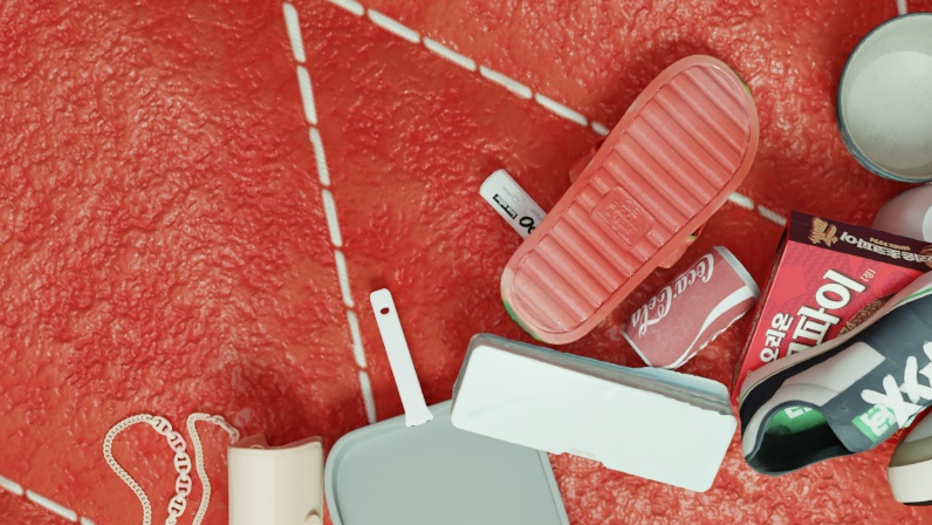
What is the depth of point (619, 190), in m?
0.75
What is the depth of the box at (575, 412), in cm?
76.1
